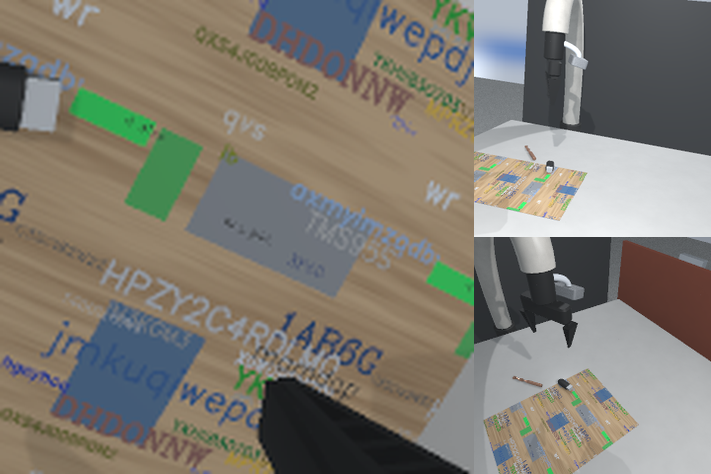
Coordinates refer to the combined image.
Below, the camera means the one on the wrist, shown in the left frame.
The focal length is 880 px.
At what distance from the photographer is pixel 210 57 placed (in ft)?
0.988

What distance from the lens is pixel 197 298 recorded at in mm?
330

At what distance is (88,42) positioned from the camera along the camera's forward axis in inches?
11.34

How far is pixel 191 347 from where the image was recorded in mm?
336

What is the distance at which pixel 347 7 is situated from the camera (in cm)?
30.9

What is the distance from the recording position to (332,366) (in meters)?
0.356

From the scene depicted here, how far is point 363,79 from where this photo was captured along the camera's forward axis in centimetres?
31.9
